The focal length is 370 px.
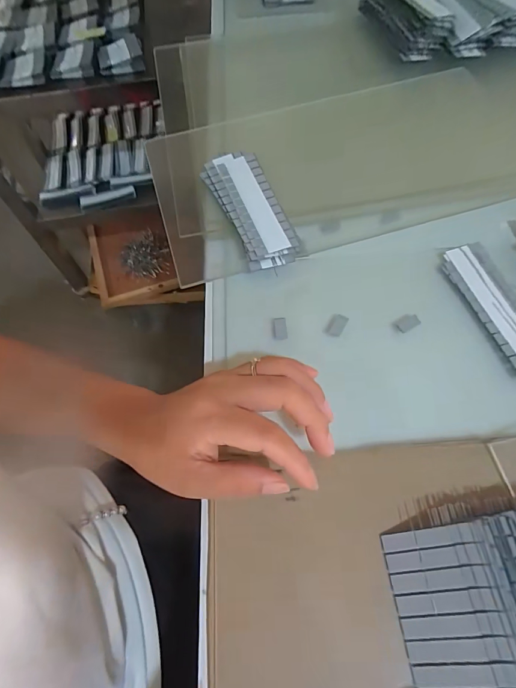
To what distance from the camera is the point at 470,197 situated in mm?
361

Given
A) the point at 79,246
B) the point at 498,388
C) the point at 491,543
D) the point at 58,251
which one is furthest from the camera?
the point at 79,246

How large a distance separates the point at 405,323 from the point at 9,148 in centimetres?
117.0

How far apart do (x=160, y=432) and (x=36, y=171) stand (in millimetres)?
1138

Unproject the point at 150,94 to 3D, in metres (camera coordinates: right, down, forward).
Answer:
(-0.197, -0.457, 0.687)

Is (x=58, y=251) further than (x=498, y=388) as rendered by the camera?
Yes

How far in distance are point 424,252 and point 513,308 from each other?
0.282ft

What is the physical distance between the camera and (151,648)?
32.3cm

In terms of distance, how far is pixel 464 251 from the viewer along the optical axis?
1.099 ft

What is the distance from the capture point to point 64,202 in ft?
2.975

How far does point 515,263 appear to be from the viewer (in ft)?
1.080

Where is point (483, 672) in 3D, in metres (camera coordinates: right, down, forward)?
(0.115, 0.168, 0.191)

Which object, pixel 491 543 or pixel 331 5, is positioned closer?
pixel 491 543

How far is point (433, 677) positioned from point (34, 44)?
3.495ft

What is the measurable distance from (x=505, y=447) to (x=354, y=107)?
427mm

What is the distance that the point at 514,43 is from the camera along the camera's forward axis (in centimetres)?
45.2

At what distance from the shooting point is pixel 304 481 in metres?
0.213

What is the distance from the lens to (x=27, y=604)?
209 millimetres

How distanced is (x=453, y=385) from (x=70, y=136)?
1270 millimetres

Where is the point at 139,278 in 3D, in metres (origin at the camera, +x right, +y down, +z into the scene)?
(-0.346, -0.192, 1.090)

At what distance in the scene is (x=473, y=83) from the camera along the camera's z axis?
0.472 metres

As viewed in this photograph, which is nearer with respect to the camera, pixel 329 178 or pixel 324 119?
pixel 324 119

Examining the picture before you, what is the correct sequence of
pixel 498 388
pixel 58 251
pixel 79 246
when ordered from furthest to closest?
pixel 79 246
pixel 58 251
pixel 498 388
